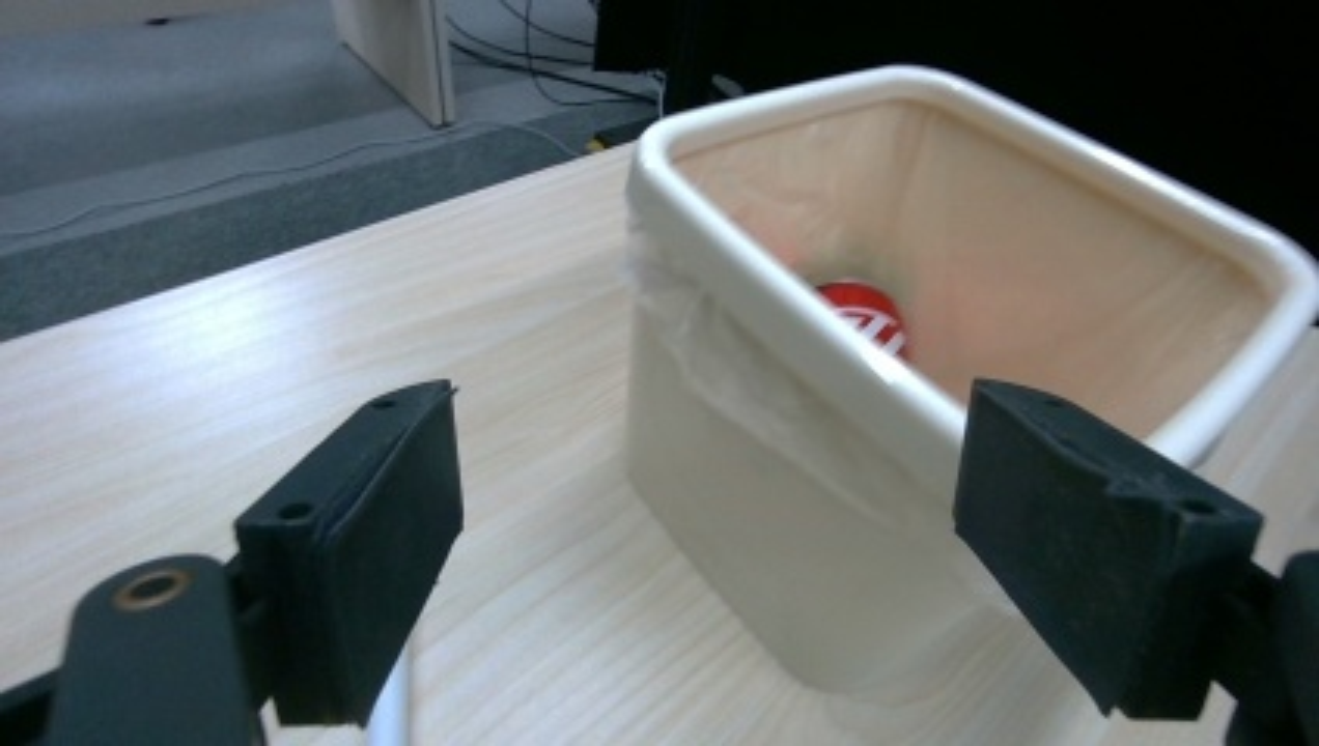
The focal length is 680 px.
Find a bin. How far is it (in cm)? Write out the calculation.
Location: (1084, 284)
Edge pixels: (767, 647), (1032, 116)
Apparent size = sqrt((1032 - 767)^2 + (647 - 116)^2) = 593 px
Actual size: about 21.6 cm
Depth = focal length * actual size / apparent size = 680 * 21.6 / 593 = 24.8 cm
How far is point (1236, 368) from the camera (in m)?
0.160
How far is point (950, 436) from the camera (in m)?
0.136
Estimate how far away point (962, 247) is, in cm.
28.2
